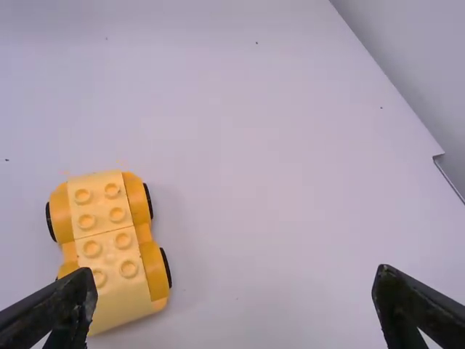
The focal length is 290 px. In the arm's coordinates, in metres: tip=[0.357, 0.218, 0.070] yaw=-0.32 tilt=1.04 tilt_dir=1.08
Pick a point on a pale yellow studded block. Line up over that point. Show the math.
Pale yellow studded block: pixel (99, 205)
Spot straight below the gripper: (191, 317)
Gap right in the image ~ -0.063 m
Gap up in the image ~ 0.052 m
Image right, in the arm's axes = (cos(yaw), sin(yaw)) = (cos(-0.32), sin(-0.32)) = (0.949, -0.315)
Image up, in the arm's axes = (-sin(yaw), cos(yaw)) = (0.315, 0.949)
Move = gap right * image right + gap up * image up = -0.063 * (0.949, -0.315) + 0.052 * (0.315, 0.949) = (-0.043, 0.069) m
Target = tip + move = (0.357, 0.218) + (-0.043, 0.069) = (0.314, 0.287) m
Length of the move = sqrt((-0.043)**2 + 0.069**2) = 0.081 m
Already lined up (within 0.02 m)? 0.081 >= 0.02, so no
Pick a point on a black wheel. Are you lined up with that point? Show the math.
Black wheel: pixel (47, 206)
Spot straight below the gripper: (191, 317)
Gap right in the image ~ -0.094 m
Gap up in the image ~ 0.054 m
Image right, in the arm's axes = (cos(yaw), sin(yaw)) = (cos(-0.32), sin(-0.32)) = (0.949, -0.315)
Image up, in the arm's axes = (-sin(yaw), cos(yaw)) = (0.315, 0.949)
Move = gap right * image right + gap up * image up = -0.094 * (0.949, -0.315) + 0.054 * (0.315, 0.949) = (-0.072, 0.081) m
Target = tip + move = (0.357, 0.218) + (-0.072, 0.081) = (0.285, 0.299) m
Length of the move = sqrt((-0.072)**2 + 0.081**2) = 0.108 m
Lined up (within 0.02 m)? 0.108 >= 0.02, so no
